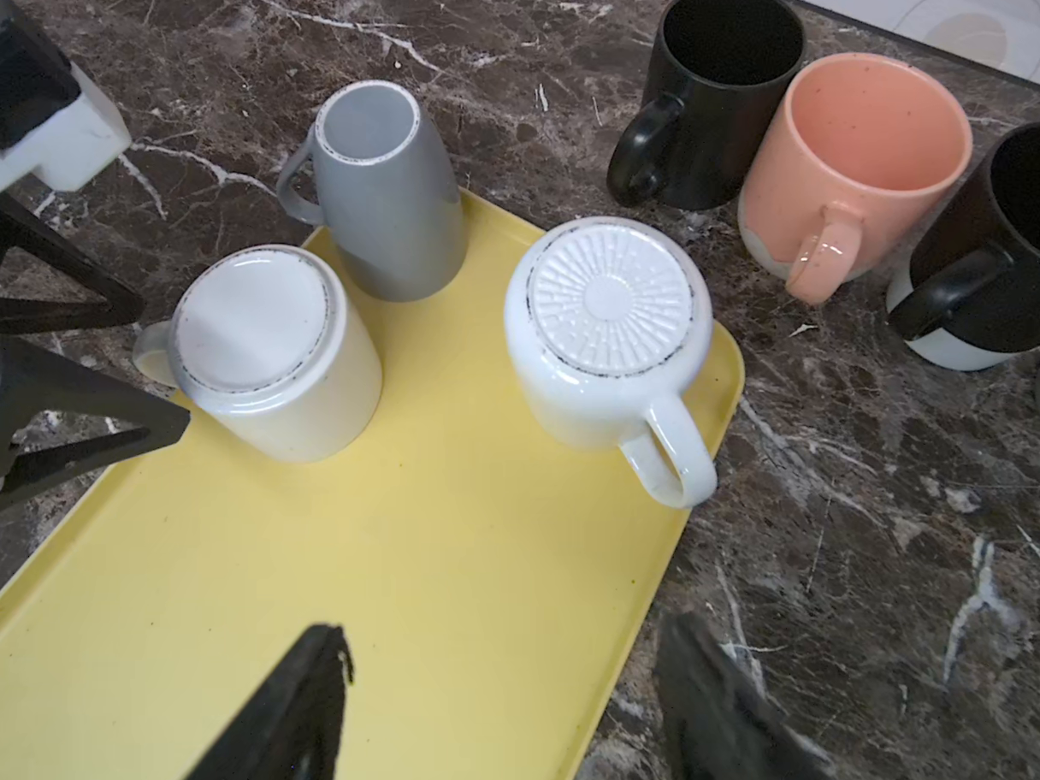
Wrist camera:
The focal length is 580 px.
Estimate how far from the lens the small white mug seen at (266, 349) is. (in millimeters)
~257 mm
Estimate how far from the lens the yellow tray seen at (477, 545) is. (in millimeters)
~292 mm
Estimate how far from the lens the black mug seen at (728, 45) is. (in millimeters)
~354 mm
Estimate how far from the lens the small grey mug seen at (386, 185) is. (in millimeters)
~278 mm
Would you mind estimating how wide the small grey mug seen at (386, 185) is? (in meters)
~0.077 m
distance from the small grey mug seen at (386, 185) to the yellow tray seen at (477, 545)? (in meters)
~0.174 m
